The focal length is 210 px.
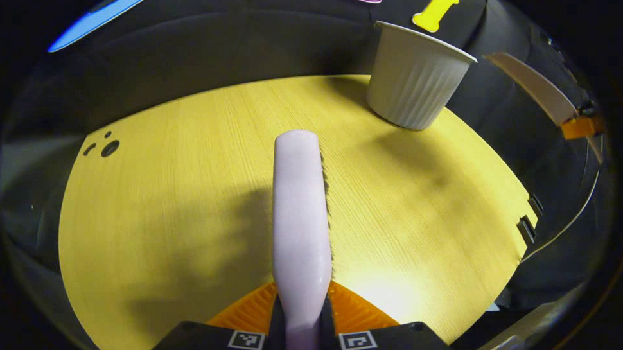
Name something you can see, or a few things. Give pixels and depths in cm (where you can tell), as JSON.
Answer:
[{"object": "raised dustpan", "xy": [534, 91]}, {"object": "lilac broom", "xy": [302, 210], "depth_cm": 12.6}, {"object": "yellow table", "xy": [178, 210], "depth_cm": 21.2}, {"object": "bin", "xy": [416, 85], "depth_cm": 28.6}]

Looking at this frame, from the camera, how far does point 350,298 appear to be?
110mm

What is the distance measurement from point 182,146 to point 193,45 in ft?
0.697

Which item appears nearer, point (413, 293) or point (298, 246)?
point (298, 246)

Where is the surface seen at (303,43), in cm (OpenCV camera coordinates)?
(-1.1, -31.3, 34.7)

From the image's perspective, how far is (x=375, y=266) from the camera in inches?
8.15

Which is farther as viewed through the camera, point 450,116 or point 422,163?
point 450,116

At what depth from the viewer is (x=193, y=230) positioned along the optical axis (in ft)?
0.658

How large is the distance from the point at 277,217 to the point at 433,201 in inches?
10.37

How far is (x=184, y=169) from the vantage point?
25.0 centimetres

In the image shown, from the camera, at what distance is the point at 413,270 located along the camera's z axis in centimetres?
20.7

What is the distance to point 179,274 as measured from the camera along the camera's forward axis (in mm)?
165

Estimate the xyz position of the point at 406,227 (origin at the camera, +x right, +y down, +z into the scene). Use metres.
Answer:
(0.127, 0.077, 0.244)

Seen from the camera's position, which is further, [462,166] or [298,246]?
[462,166]

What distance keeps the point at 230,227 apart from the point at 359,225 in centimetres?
15.3

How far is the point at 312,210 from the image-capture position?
128 mm

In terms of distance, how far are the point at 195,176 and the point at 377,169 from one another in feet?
0.857

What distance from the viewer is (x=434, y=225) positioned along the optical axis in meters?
0.251
